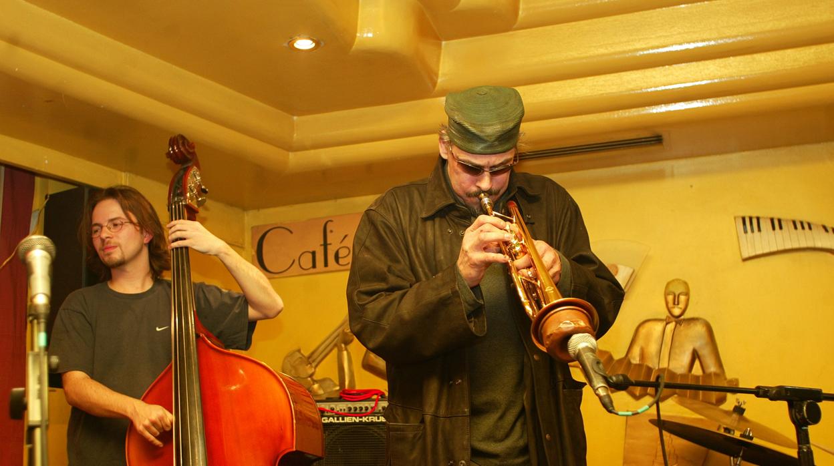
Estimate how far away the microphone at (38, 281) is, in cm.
159.7
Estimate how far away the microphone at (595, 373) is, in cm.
155.2
